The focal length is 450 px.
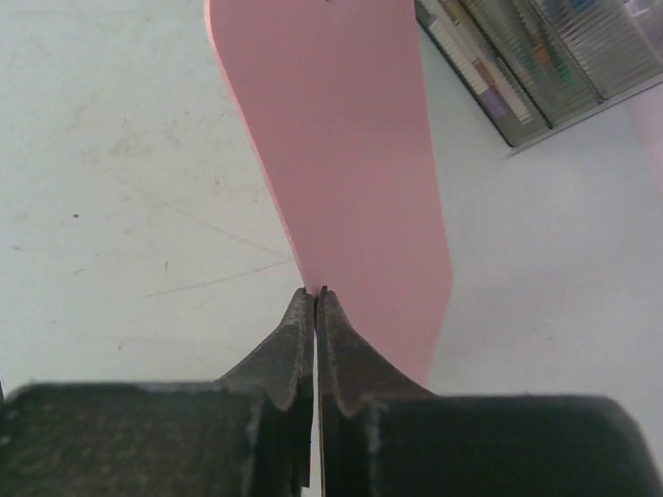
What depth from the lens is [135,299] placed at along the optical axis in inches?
12.20

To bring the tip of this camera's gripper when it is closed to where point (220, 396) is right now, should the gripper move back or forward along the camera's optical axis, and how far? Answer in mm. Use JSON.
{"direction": "back", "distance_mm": 116}

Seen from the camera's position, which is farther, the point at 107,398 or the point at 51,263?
the point at 51,263

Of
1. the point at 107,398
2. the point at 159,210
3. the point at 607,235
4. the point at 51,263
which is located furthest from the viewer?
the point at 607,235

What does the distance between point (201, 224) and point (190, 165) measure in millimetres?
48

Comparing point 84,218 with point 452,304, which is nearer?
point 84,218

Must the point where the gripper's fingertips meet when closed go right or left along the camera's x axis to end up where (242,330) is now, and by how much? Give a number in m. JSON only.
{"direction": "left", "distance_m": 0.061}

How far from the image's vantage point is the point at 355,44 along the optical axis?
0.167m

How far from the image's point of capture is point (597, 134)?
54.0 centimetres

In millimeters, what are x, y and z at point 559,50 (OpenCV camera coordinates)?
(191, -166, 375)

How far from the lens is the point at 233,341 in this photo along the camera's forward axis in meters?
0.330

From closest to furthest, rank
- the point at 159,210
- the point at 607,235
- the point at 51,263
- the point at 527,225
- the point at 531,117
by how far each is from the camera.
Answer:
the point at 51,263 → the point at 159,210 → the point at 531,117 → the point at 527,225 → the point at 607,235

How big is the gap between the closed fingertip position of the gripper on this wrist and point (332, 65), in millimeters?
79

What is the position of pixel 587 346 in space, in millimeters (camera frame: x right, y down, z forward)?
(267, 102, 468)

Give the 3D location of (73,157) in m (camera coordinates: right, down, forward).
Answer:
(-0.184, -0.064, 0.311)

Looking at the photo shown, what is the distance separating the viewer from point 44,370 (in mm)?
281

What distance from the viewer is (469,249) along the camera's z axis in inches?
17.02

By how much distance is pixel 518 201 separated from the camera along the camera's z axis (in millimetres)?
469

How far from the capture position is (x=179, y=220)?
1.089 ft

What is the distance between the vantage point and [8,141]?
29.8 centimetres

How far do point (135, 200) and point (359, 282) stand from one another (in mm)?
211

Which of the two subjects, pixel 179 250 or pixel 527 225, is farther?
pixel 527 225

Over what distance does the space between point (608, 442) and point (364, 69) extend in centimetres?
16.5

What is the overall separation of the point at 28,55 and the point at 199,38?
126mm

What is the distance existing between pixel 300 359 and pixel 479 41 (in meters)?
0.424

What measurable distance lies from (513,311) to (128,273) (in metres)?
0.347

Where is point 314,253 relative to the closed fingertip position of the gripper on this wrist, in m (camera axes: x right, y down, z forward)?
(-0.001, -0.015, 0.002)
